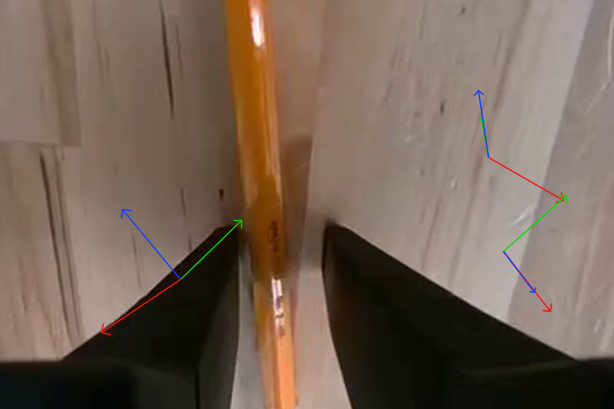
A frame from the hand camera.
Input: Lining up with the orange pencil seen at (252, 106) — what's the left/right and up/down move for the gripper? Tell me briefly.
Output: The move is 0.8 centimeters to the left and 3.2 centimeters up.
